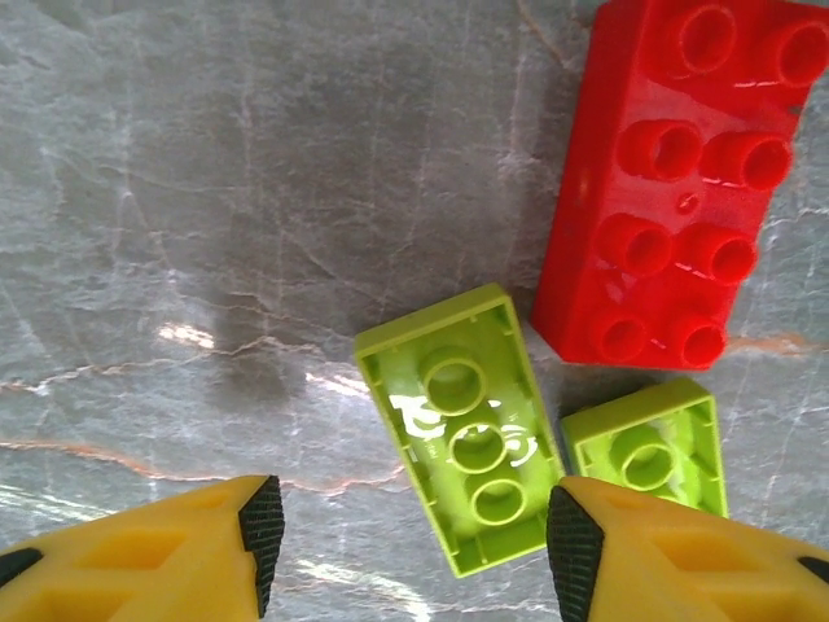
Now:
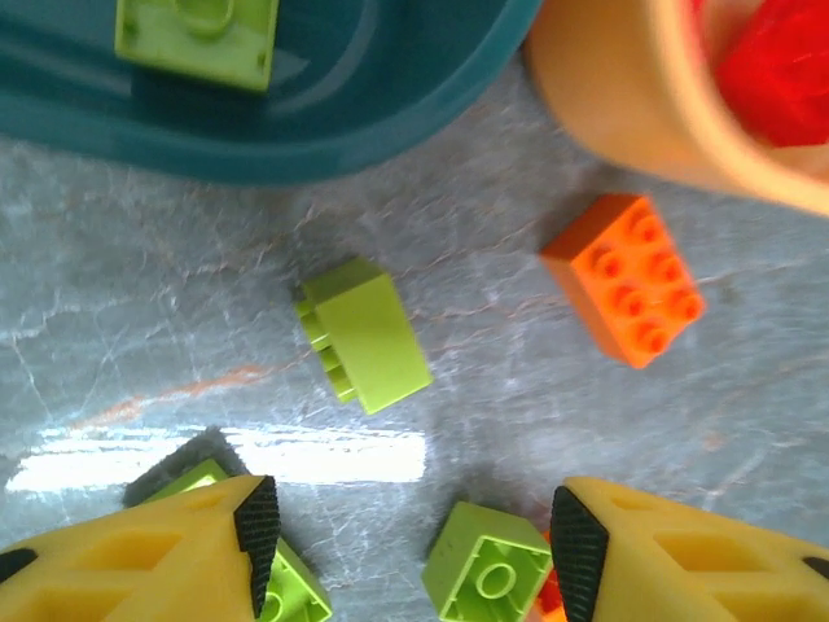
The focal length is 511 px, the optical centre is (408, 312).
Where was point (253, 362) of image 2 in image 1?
[802, 333]
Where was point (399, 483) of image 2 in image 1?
out of view
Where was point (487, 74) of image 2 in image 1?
out of view
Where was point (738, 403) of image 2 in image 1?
out of view
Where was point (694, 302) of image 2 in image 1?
out of view
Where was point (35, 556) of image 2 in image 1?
on the gripper
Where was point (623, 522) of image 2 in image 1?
on the gripper
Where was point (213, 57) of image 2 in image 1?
out of view
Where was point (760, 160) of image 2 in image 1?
out of view
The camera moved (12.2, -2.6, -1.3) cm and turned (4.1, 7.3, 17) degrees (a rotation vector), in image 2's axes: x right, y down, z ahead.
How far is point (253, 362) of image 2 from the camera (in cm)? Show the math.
Same point in image 1: (802, 333)
Lens distortion: small
Without the rotation = (802, 333) rotated by (-4.1, -7.3, -17) degrees = (702, 268)
Parallax in x = 702 - 253 = 449 px
Pixels from centre = 702 - 408 = 294 px
Depth = (focal length * move right - pixels from centre * move ahead) / parallax = (511 * 12.2 - 294 * (-1.3)) / 449 = (6234.2 - (-382.2)) / 449 = 6616.4 / 449 = 14.7 cm
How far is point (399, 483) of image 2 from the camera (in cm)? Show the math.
Same point in image 1: out of view, so can't triangulate
Estimated depth: about 17.1 cm
